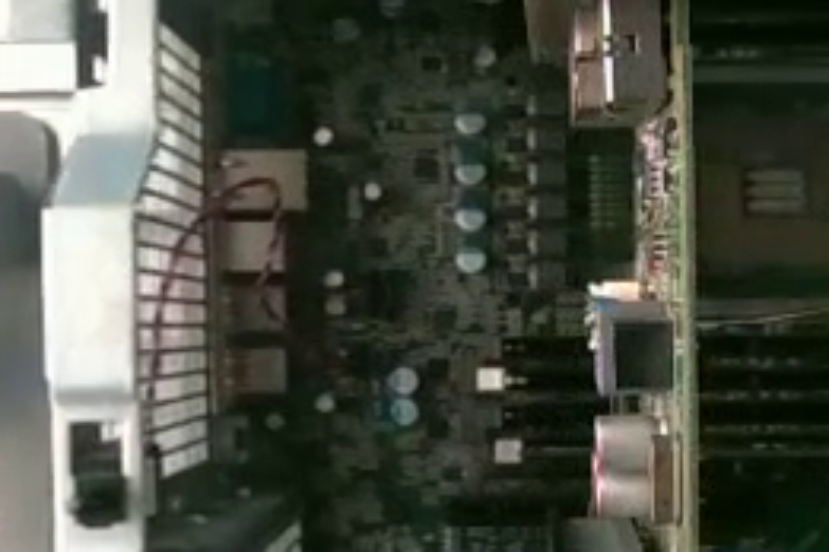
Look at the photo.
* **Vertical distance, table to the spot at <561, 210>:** 2 centimetres
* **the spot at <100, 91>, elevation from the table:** 15 centimetres
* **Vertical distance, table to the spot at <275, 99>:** 2 centimetres
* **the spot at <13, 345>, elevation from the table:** 0 centimetres
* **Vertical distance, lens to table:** 40 centimetres
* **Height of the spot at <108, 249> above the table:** 17 centimetres
